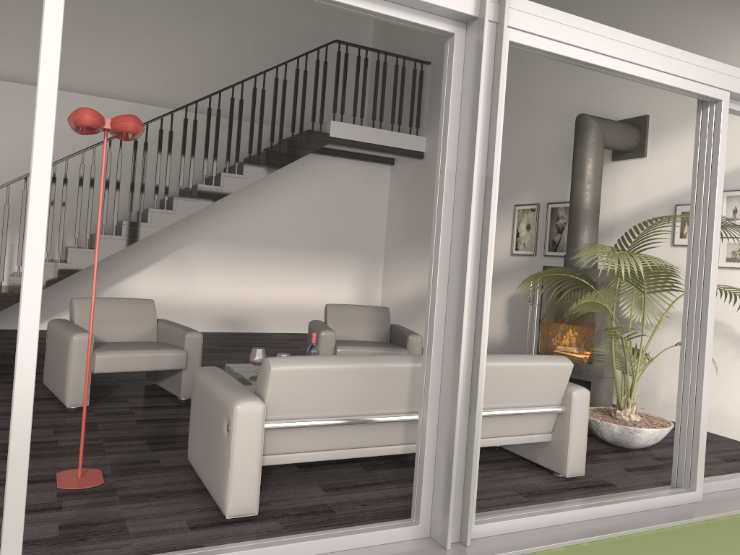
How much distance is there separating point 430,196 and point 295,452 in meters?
6.41

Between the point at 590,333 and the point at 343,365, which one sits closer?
the point at 343,365

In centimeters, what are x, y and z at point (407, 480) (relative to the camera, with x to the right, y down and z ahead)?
(20, 123, 347)

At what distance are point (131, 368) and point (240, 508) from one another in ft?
6.88

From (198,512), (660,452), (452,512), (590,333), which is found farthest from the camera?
(590,333)

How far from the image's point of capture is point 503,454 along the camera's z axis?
13.4 ft

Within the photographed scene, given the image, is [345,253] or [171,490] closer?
[171,490]

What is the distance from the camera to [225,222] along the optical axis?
354 inches

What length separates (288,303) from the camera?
945cm

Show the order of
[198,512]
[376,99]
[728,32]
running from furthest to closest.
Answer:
[376,99] > [728,32] > [198,512]

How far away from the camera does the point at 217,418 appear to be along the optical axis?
2.91 metres

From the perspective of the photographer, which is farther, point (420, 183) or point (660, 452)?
point (420, 183)

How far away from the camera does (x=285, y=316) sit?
30.9 feet

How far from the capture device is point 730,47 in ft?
17.0

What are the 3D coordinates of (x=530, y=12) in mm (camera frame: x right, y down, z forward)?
(702, -1048, 2797)

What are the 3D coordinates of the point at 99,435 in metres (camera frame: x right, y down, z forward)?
(-1.63, 1.10, 3.87)

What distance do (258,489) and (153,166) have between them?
6599mm

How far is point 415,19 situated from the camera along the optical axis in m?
2.63

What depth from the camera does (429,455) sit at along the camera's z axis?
8.90 feet

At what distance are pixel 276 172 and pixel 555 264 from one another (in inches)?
173

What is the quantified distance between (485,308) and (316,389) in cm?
87

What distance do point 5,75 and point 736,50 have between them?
8.60 meters

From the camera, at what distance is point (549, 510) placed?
2975 mm
